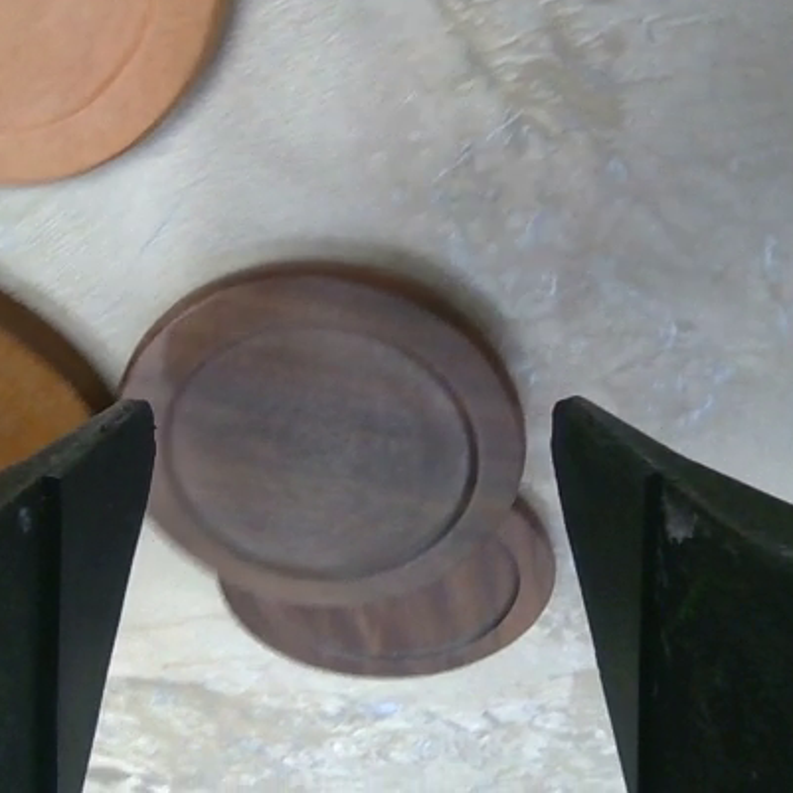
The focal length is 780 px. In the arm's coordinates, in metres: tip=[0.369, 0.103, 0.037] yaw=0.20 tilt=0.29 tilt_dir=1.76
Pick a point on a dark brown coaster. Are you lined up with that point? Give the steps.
Dark brown coaster: pixel (341, 426)
Spot straight below the gripper: (351, 364)
Error right in the picture ≈ -0.002 m
Error up in the picture ≈ -0.017 m
Picture right, in the arm's axes = (cos(yaw), sin(yaw)) = (cos(0.20), sin(0.20)) = (0.980, 0.199)
Picture up, in the arm's axes = (-sin(yaw), cos(yaw)) = (-0.199, 0.980)
Move = error right · picture right + error up · picture up = -0.002 · (0.980, 0.199) + (-0.017) · (-0.199, 0.980) = (0.001, -0.017) m
Target = tip + move = (0.369, 0.103) + (0.001, -0.017) = (0.370, 0.086) m
Distance to move = √(0.001² + (-0.017)²) = 0.017 m
Lined up (within 0.02 m)? 0.017 < 0.02, so yes
